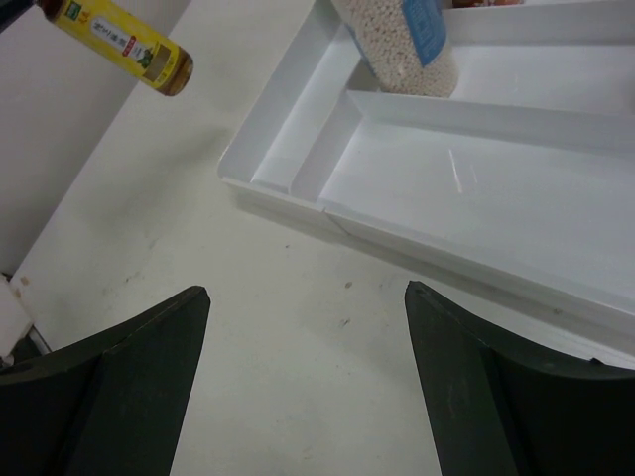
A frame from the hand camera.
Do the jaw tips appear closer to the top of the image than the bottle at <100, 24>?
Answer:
No
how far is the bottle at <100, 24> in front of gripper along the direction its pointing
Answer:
~0.23 m
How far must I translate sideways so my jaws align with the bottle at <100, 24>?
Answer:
Left 0.16 m
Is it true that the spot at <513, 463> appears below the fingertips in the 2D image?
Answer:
Yes
